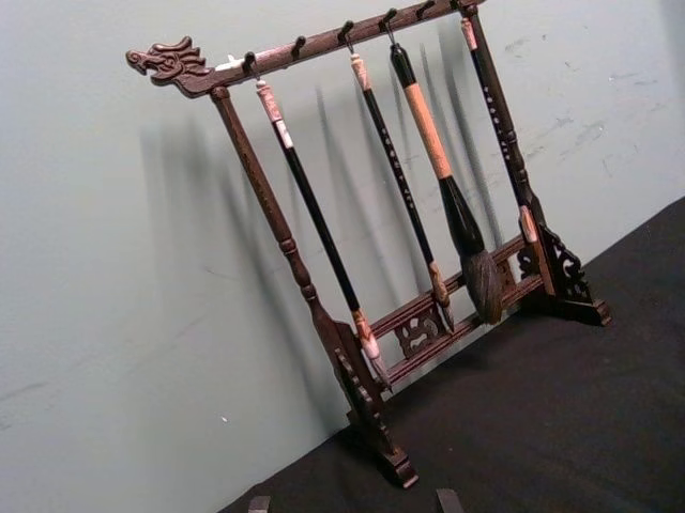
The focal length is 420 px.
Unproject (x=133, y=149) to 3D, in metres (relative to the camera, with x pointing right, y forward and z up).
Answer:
(-0.210, 0.418, 0.101)

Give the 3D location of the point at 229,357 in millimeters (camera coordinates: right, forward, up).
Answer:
(-124, 457, -117)

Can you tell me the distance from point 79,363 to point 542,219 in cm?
50.9

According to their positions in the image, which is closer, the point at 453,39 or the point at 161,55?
the point at 161,55

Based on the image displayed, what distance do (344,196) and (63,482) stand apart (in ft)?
1.34

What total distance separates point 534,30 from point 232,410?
0.60m

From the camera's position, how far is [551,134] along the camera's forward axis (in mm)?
572

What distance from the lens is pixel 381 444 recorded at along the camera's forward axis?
37.8 cm

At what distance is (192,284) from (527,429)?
0.36 meters

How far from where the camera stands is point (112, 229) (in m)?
0.41

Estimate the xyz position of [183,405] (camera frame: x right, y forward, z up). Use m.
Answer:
(-0.171, 0.445, -0.165)

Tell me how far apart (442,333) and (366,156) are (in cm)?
21.6

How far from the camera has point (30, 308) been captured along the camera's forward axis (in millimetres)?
398

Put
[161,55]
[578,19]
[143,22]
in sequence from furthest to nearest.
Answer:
[578,19], [143,22], [161,55]

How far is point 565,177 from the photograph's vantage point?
0.58 m

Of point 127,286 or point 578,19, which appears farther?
point 578,19

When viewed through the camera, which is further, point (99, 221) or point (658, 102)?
point (658, 102)

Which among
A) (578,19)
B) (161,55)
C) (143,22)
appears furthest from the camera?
(578,19)

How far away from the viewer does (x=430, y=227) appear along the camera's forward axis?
517mm

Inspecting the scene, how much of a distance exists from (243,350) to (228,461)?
0.12m

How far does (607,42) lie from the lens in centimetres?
59.2

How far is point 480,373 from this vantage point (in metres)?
0.47

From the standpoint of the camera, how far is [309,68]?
460 millimetres
